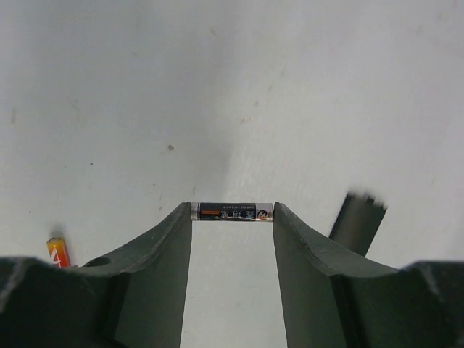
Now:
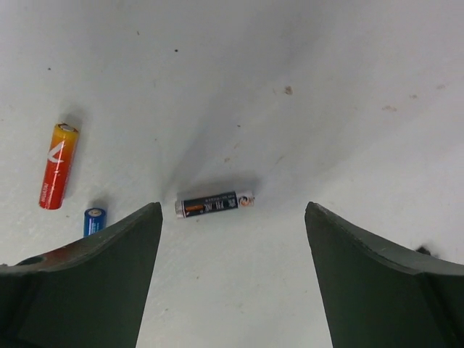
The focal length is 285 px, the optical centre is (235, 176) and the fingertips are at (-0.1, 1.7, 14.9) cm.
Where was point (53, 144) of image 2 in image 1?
[50, 253]
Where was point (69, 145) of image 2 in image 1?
[60, 248]
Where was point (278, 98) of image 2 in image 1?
[167, 155]
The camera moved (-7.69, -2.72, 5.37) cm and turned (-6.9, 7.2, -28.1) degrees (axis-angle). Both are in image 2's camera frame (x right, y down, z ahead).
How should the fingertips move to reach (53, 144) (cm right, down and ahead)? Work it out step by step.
Match in image 1: (50, 253)
Lens distortion: small
Corrected for the turn = (50, 253) rotated by (6.9, -7.2, 28.1) degrees = (-11, 111)
Shift in x = -11 - 53 = -64 px
Pixels from centre = -11 - 235 = -246 px
Depth = (focal length · move right - pixels from centre · move ahead) / shift = (285 · (-7.69) - (-246) · 5.37) / (-64) = (-2191.65 - (-1321.02)) / (-64) = -870.63 / (-64) = 13.6 cm
Right of the camera = (x - centre x) · depth / focal length = (53 - 235) · 13.6 / 285 = -8.7 cm
Down from the camera = (y - centre y) · depth / focal length = (144 - 176) · 13.6 / 285 = -1.5 cm
From the fingertips = (right, down, depth) - fingertips = (-8.7, -1.5, 13.6) - (-0.1, 1.7, 14.9) = (-8.6, -3.2, -1.3) cm
If I closed now, would that point be between the fingertips? no
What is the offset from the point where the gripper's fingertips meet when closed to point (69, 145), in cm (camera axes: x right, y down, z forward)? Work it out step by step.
Match in image 1: (60, 248)
Lens distortion: small
Corrected for the turn = (60, 248) rotated by (6.9, -7.2, 28.1) degrees = (2, 111)
Shift in x = 2 - 69 = -67 px
Pixels from centre = 2 - 235 = -233 px
Depth = (focal length · move right - pixels from centre · move ahead) / shift = (285 · (-7.69) - (-233) · 5.37) / (-67) = (-2191.65 - (-1251.21)) / (-67) = -940.44 / (-67) = 14.0 cm
Right of the camera = (x - centre x) · depth / focal length = (69 - 235) · 14.0 / 285 = -8.2 cm
Down from the camera = (y - centre y) · depth / focal length = (145 - 176) · 14.0 / 285 = -1.5 cm
From the fingertips = (right, down, depth) - fingertips = (-8.2, -1.5, 14.0) - (-0.1, 1.7, 14.9) = (-8.1, -3.2, -0.9) cm
If I closed now, would that point be between the fingertips? no
